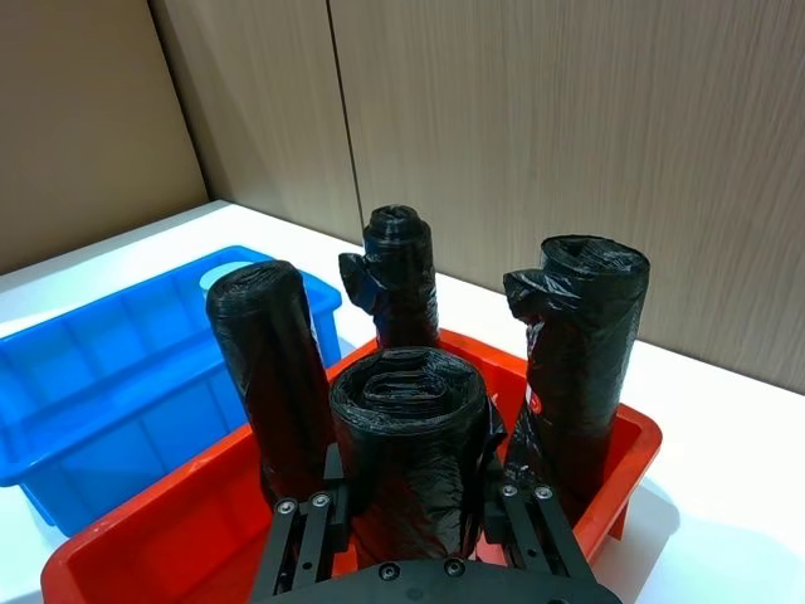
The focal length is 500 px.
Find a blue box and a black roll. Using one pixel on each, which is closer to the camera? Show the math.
Blue box: pixel (118, 390), depth ≈ 43.0 cm
Black roll: pixel (258, 313), depth ≈ 20.7 cm
Comparison: 20.7 < 43.0
Closer: black roll
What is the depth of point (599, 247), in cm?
21.5
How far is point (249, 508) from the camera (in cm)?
28.2
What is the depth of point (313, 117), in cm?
59.6
